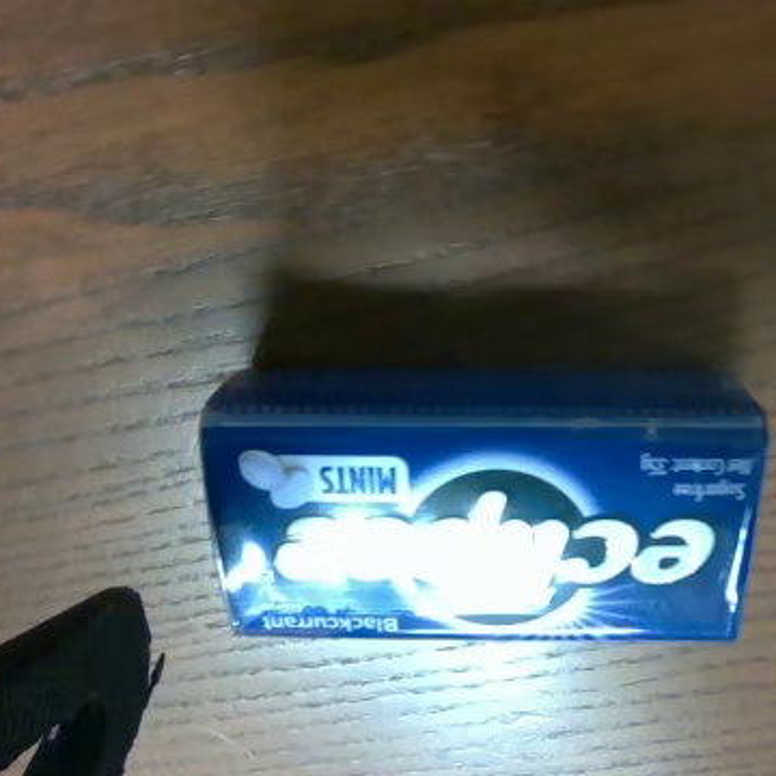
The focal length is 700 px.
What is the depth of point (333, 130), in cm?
10.1
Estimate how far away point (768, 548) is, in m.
0.124
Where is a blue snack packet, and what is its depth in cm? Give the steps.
Location: (464, 505)
Endpoints: (209, 503), (757, 508)
Size in pixels = √((757 − 209)² + (508 − 503)²) = 548 px
True size ≈ 7.6 cm
Distance = focal length × true size / size in pixels = 700 × 7.6 / 548 = 9.7 cm
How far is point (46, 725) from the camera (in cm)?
7.6
